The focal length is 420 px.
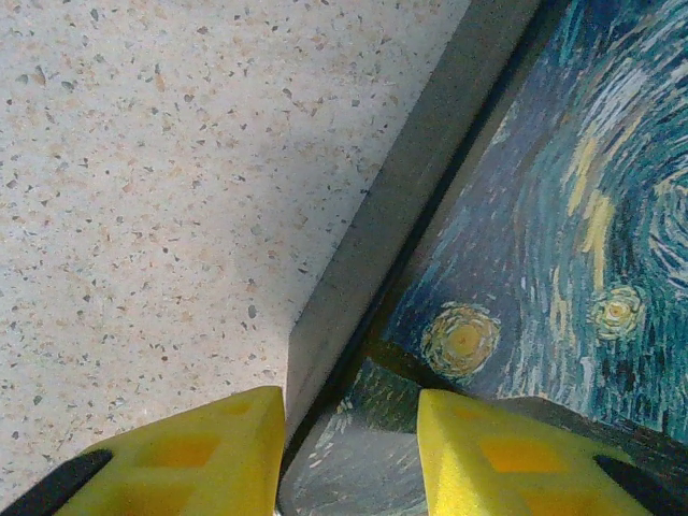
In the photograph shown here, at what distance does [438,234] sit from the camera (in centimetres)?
8.6

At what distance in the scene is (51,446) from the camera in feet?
0.576

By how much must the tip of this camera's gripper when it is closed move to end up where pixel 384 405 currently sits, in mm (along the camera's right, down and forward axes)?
(8, -1, 1)

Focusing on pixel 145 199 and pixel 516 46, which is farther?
pixel 145 199

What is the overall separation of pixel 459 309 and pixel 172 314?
123mm

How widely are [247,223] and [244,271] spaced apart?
0.77 inches

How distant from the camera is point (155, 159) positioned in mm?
156

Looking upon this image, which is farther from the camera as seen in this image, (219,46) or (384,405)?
(219,46)

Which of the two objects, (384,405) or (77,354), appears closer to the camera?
(384,405)

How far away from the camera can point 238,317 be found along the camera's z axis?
0.172 metres

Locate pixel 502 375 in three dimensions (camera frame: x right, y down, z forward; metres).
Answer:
(0.036, 0.027, 0.095)

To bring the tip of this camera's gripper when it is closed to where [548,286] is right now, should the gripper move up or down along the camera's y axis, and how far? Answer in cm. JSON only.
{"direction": "up", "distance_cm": 2.8}

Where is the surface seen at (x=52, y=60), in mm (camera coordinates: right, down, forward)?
(-102, -69, 145)

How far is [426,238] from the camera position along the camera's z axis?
0.087 metres

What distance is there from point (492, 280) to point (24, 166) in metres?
0.166

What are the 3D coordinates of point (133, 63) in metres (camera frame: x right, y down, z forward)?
(-0.075, -0.069, 0.148)

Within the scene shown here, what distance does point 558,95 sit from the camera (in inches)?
3.20

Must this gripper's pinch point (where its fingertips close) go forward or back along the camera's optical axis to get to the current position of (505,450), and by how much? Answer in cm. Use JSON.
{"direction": "back", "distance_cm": 2.4}

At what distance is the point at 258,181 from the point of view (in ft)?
0.529

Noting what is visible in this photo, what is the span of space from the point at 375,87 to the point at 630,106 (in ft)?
0.310

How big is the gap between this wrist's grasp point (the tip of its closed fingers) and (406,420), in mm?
14

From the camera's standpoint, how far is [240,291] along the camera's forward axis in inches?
6.68

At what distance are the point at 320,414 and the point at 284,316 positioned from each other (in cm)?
8.3

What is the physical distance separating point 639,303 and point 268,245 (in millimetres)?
122

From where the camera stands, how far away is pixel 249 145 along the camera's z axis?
0.519 feet
